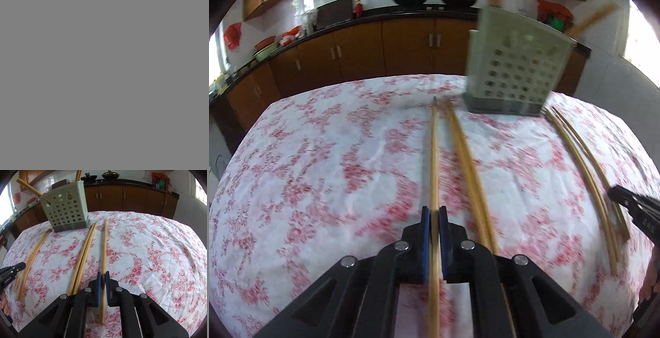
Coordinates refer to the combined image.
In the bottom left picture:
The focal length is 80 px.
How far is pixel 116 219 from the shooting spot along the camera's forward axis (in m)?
0.26

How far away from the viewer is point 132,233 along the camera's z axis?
201 mm

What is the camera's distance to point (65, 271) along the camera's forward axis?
0.14 meters

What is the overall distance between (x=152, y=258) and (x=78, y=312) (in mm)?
159

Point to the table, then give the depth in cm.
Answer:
(161, 250), 15.7 cm

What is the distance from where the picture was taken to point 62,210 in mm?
179

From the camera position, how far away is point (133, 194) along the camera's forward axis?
3.100 feet

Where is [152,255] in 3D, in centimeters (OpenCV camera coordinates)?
(10.5, 0.4, 15.0)

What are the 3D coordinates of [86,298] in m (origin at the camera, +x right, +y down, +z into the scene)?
(-0.017, 0.044, 0.069)

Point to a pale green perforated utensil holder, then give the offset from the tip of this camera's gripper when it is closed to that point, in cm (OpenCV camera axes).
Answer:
(64, 208), offset (-10.7, -16.0, 4.6)

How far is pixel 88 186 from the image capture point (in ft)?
2.93

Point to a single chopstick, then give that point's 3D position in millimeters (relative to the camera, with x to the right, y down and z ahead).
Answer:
(104, 247), at (2, -13, 170)

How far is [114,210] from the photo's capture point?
1227 mm

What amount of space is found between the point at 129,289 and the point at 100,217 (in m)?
0.25

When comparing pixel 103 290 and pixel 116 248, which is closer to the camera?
pixel 103 290

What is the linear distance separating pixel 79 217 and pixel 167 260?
9.95 inches

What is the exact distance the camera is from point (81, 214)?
0.644ft

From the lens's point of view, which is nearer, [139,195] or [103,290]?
[103,290]

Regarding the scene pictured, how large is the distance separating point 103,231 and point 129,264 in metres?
0.12

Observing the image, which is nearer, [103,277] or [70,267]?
[103,277]
